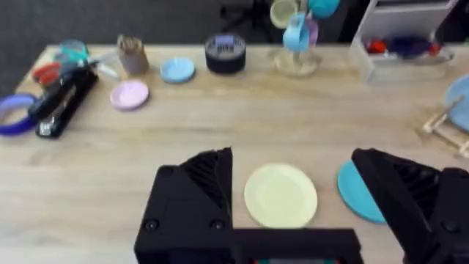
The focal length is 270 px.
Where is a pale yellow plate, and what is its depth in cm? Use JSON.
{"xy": [281, 194], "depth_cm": 43.0}
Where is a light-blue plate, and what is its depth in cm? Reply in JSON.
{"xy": [355, 194], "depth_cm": 42.5}
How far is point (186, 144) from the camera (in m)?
0.496
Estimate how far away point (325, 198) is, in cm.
42.8
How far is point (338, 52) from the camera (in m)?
0.660
